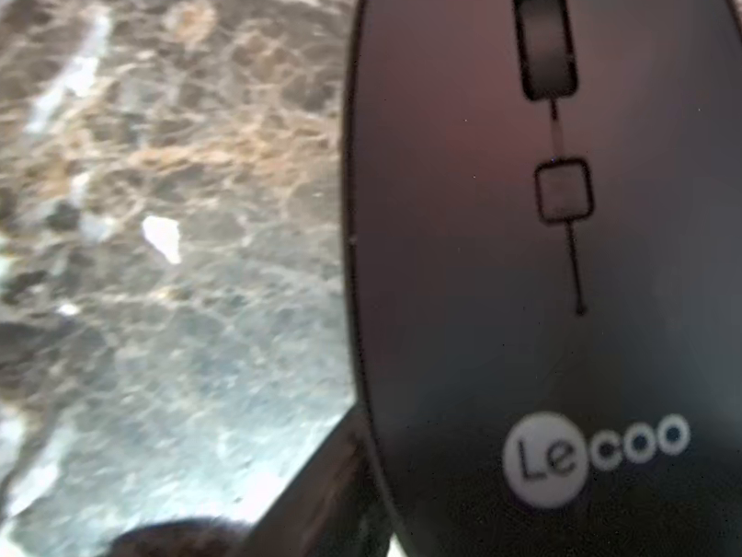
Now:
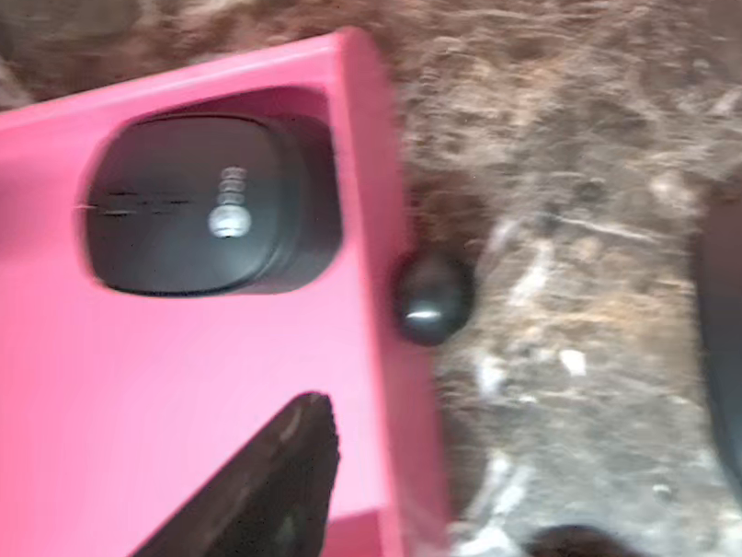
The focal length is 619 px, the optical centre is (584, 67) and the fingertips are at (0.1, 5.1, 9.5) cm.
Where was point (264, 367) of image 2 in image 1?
out of view
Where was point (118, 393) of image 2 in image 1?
out of view
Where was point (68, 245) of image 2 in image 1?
out of view
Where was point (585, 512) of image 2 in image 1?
[190, 500]
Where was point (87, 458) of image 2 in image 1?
out of view
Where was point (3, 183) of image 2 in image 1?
out of view
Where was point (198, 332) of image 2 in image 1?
out of view
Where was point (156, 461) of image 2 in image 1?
out of view
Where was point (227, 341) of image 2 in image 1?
out of view
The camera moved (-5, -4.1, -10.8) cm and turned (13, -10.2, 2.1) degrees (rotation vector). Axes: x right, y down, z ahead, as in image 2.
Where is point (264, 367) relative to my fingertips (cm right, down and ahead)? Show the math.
In image 1: out of view, so can't triangulate
Estimated depth: about 22.3 cm
Right of the camera: about -11.6 cm
Down from the camera: about 10.1 cm
From the fingertips = (right, down, depth) - fingertips = (-11.6, 10.1, 22.3) - (0.1, 5.1, 9.5) = (-11.7, 5.0, 12.8) cm
Would closing now pinch that exact spot? no
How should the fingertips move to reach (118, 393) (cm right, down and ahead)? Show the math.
In image 1: out of view, so can't triangulate
Estimated depth: about 22.3 cm
Right of the camera: about -16.9 cm
Down from the camera: about 10.9 cm
From the fingertips = (right, down, depth) - fingertips = (-16.9, 10.9, 22.3) - (0.1, 5.1, 9.5) = (-17.0, 5.8, 12.8) cm
Would closing now pinch that exact spot? no
